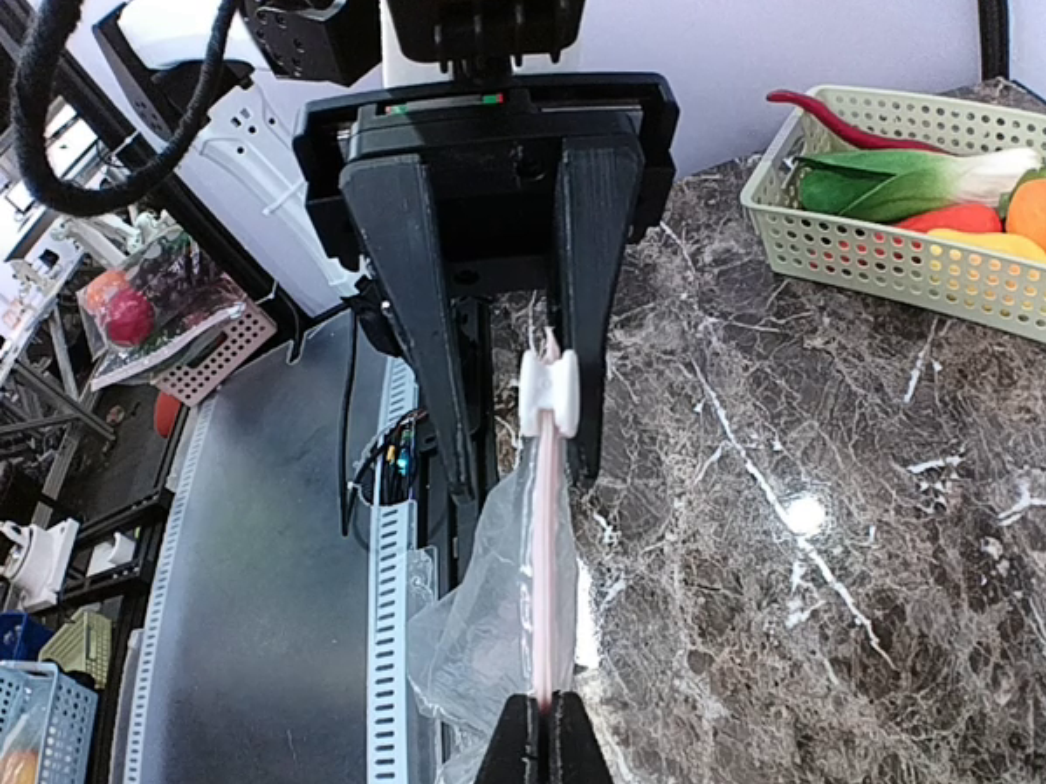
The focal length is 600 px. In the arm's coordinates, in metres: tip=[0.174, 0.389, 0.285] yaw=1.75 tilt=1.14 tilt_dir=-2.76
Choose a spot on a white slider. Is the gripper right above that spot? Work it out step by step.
White slider: at (550, 388)
Spot straight below the gripper: (733, 771)
Offset right in the image ≈ 0.009 m, after correcting for the viewing angle (in raw pixels, the point is left of the landing spot)
Offset up in the image ≈ 0.055 m
Image right, in the arm's axes = (cos(yaw), sin(yaw)) = (cos(1.75), sin(1.75)) = (-0.178, 0.984)
Image up, in the arm's axes = (-sin(yaw), cos(yaw)) = (-0.984, -0.178)
Move = offset right * image right + offset up * image up = 0.009 * (-0.178, 0.984) + 0.055 * (-0.984, -0.178) = (-0.056, -0.001) m
New position = tip + move = (0.174, 0.389) + (-0.056, -0.001) = (0.118, 0.388) m
Length of the move = sqrt((-0.056)^2 + (-0.001)^2) = 0.056 m
Lined up (within 0.02 m)? 0.056 >= 0.02, so no
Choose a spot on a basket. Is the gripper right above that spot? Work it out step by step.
Basket: at (908, 281)
Spot straight below the gripper: (733, 771)
Offset right in the image ≈ 0.198 m
Offset up in the image ≈ 0.302 m
Image right, in the arm's axes = (cos(yaw), sin(yaw)) = (cos(1.75), sin(1.75)) = (-0.178, 0.984)
Image up, in the arm's axes = (-sin(yaw), cos(yaw)) = (-0.984, -0.178)
Move = offset right * image right + offset up * image up = 0.198 * (-0.178, 0.984) + 0.302 * (-0.984, -0.178) = (-0.332, 0.141) m
New position = tip + move = (0.174, 0.389) + (-0.332, 0.141) = (-0.158, 0.530) m
Length of the move = sqrt((-0.332)^2 + 0.141^2) = 0.361 m
Lined up (within 0.02 m)? 0.361 >= 0.02, so no
